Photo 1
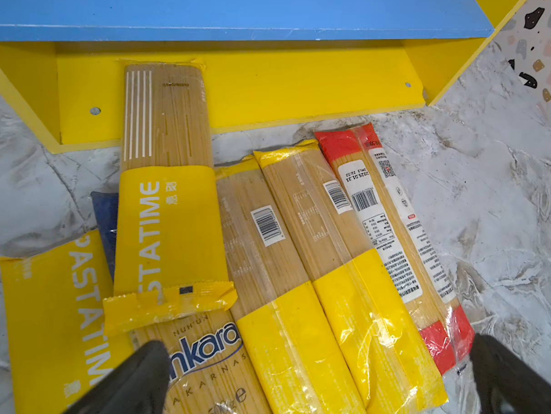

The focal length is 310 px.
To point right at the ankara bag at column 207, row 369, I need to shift 9.1 centimetres to the left and 14.9 centimetres down.
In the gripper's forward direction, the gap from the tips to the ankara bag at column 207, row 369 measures 10.0 centimetres.
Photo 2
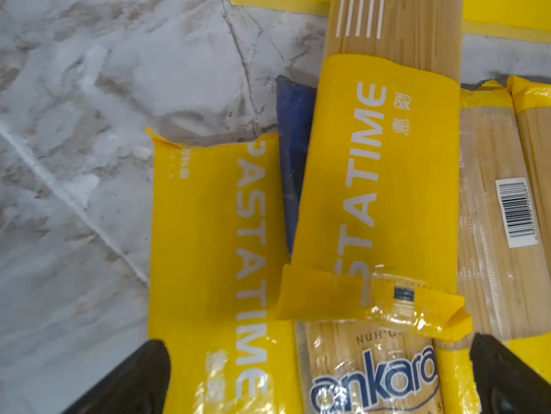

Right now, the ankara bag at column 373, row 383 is 7.8 centimetres from the gripper tips.
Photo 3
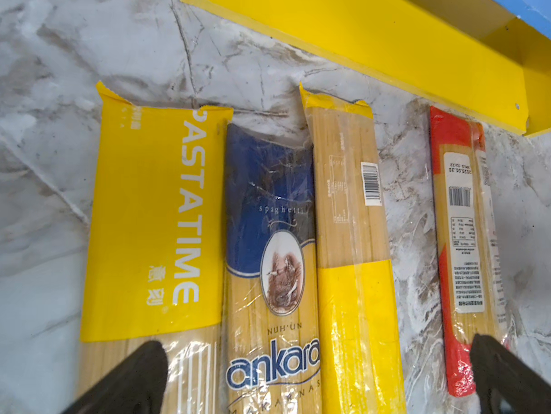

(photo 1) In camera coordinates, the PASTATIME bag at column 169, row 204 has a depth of 27.1 centimetres.
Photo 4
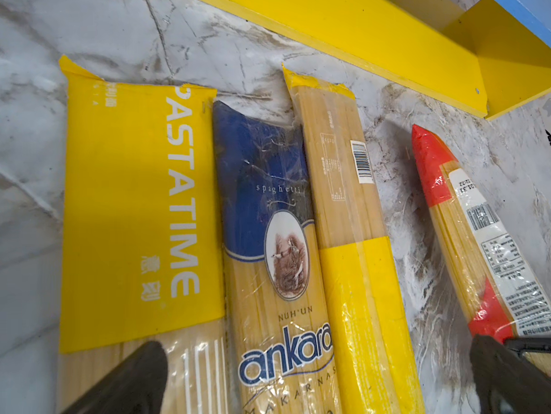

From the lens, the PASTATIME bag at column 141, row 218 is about 16.9 centimetres away.
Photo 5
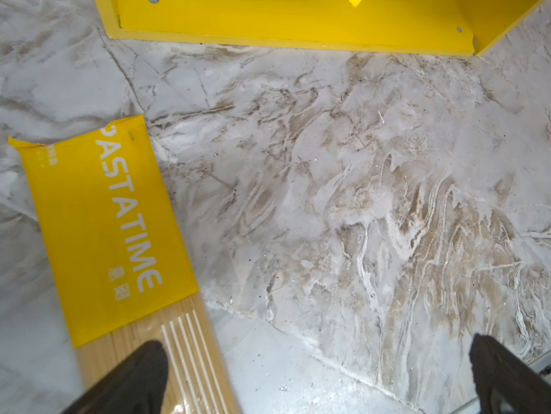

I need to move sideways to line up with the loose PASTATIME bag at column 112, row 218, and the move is 15.2 centimetres to the left.
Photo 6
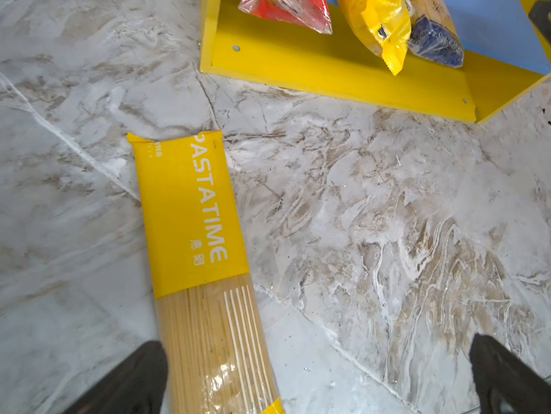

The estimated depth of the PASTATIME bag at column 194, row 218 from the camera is 28.6 centimetres.
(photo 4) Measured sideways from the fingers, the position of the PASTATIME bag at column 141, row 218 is 9.8 centimetres to the left.
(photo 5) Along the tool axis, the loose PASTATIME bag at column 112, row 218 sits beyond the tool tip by 13.3 centimetres.
